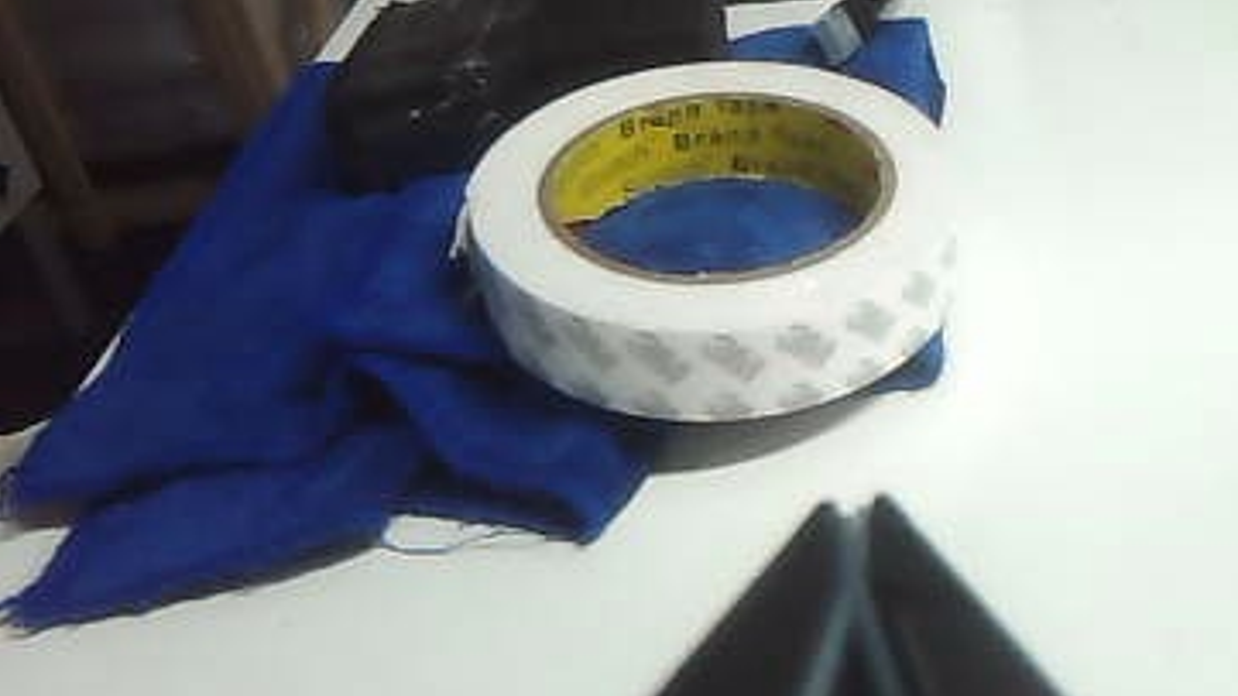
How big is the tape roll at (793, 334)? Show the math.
True size ≈ 10.0 cm
Opposite edges: (478, 272), (944, 213)
Size in the image = √((944 − 478)² + (272 − 213)²) = 470 px
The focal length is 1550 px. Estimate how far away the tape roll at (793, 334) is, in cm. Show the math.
Depth = focal length × true size ÷ size in the image = 1550 × 10.0 ÷ 470 = 33.0 cm
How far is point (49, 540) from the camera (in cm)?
34.2
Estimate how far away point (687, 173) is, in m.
0.382
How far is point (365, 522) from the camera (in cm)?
32.6
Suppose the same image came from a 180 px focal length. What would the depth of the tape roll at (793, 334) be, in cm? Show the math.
Depth = focal length × true size ÷ size in the image = 180 × 10.0 ÷ 470 = 3.8 cm
